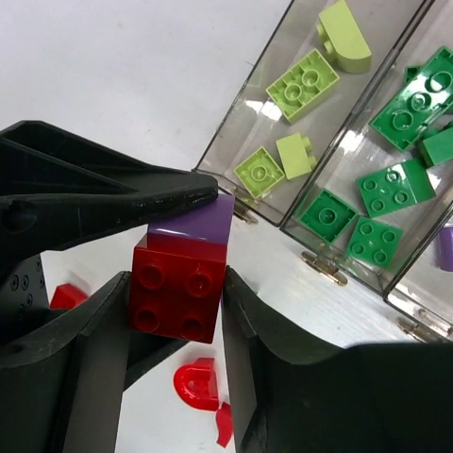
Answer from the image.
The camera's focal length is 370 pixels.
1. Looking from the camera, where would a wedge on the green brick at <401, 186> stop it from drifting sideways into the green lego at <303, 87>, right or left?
Left
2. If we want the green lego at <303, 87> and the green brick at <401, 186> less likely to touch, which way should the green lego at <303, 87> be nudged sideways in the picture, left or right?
Left
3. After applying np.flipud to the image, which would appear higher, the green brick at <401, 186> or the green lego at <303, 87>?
The green brick
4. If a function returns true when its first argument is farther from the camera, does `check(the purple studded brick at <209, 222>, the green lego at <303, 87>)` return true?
No
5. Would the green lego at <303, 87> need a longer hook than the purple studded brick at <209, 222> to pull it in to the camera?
Yes
